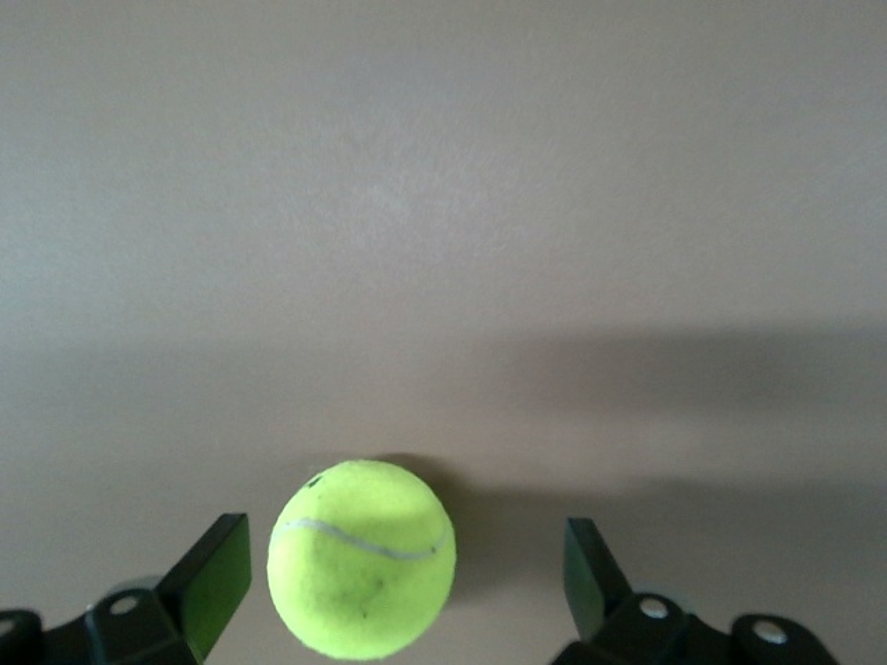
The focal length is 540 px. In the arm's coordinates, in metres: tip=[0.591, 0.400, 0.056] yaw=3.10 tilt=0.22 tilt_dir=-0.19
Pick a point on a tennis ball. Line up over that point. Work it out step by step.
Tennis ball: pixel (362, 547)
Spot straight below the gripper: (427, 503)
Gap right in the picture ≈ -0.016 m
Gap up in the picture ≈ -0.007 m
Picture right, in the arm's axes = (cos(yaw), sin(yaw)) = (cos(3.10), sin(3.10)) = (-0.999, 0.042)
Picture up, in the arm's axes = (-sin(yaw), cos(yaw)) = (-0.042, -0.999)
Move = gap right × picture right + gap up × picture up = -0.016 × (-0.999, 0.042) + (-0.007) × (-0.042, -0.999) = (0.016, 0.006) m
Target = tip + move = (0.591, 0.400) + (0.016, 0.006) = (0.607, 0.406) m
Distance to move = √(0.016² + 0.006²) = 0.017 m
Already lined up (within 0.02 m)? 0.017 < 0.02, so yes
